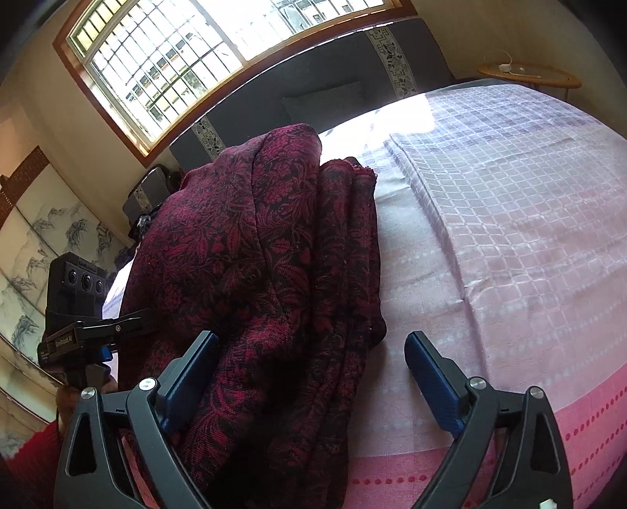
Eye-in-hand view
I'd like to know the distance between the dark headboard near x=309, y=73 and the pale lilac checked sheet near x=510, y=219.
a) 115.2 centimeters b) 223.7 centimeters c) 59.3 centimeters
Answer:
a
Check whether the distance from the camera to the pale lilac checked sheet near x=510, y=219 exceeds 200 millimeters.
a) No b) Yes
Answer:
a
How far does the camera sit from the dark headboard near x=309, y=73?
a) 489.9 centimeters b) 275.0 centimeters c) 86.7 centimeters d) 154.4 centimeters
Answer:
c
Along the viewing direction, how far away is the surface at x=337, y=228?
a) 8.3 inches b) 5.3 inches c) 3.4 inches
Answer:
b
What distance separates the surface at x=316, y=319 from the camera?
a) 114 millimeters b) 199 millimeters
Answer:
a
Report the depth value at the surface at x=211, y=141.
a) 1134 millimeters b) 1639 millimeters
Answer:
a
